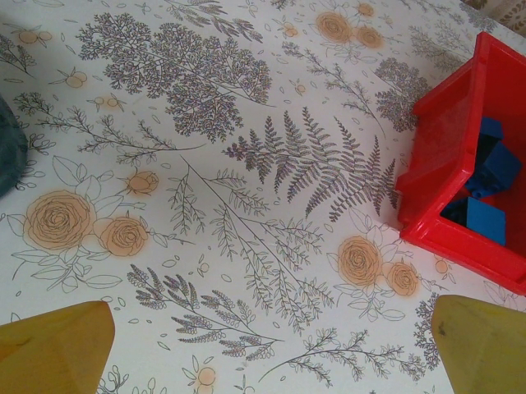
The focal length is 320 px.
[request] I want to know the distance between the gripper fingertips and the red three-compartment tray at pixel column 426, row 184. Answer in inches. Roughly is fine. Spell it out.
[reply] Eight inches
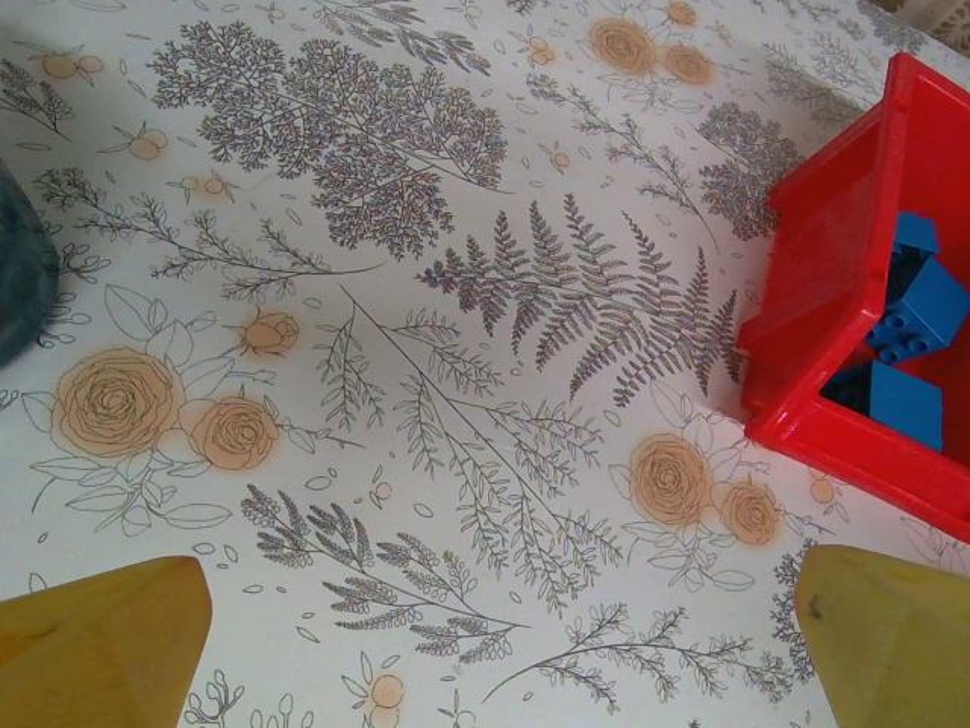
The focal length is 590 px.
[request] I want to know the distance between the gripper fingertips and the red three-compartment tray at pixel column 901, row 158. Answer in inches. Roughly is fine. Spell it out.
[reply] Ten inches
